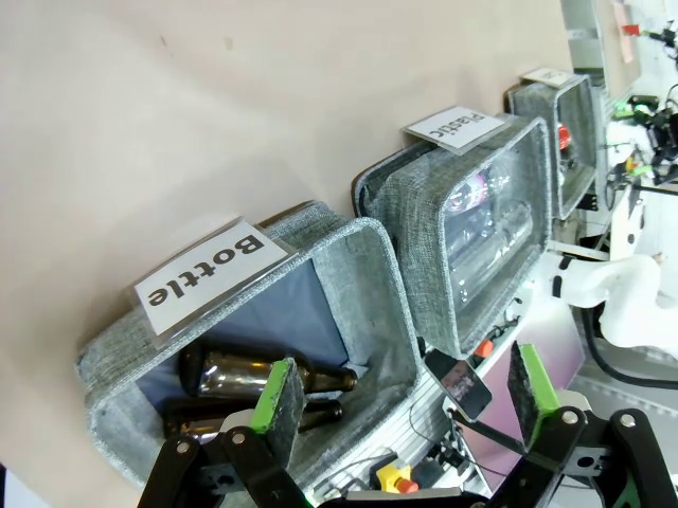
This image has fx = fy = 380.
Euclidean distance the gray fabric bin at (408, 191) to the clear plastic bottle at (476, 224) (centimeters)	21
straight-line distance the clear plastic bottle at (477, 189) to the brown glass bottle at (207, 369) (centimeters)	36
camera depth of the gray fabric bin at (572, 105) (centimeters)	67
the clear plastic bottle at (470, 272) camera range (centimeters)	52
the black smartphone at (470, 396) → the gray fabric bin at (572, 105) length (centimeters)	64
